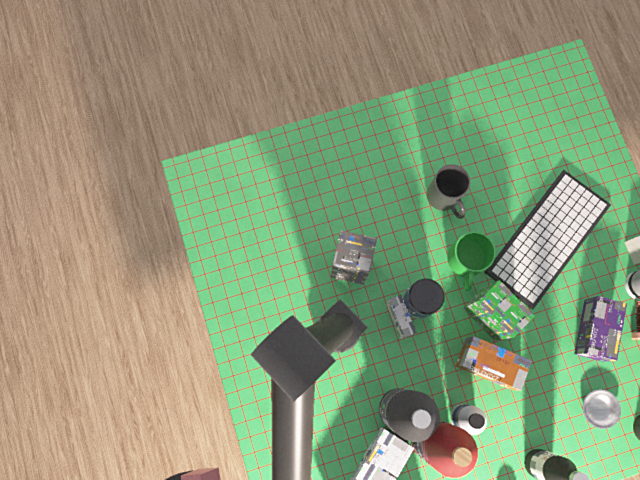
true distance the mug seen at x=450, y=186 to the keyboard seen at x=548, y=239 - 0.8 feet
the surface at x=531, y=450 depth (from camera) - 4.6 feet
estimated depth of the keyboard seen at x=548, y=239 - 4.8 feet
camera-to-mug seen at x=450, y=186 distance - 4.9 feet
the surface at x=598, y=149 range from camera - 5.0 feet
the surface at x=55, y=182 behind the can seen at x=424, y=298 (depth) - 2.9 feet
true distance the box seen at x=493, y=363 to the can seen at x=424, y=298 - 0.6 feet
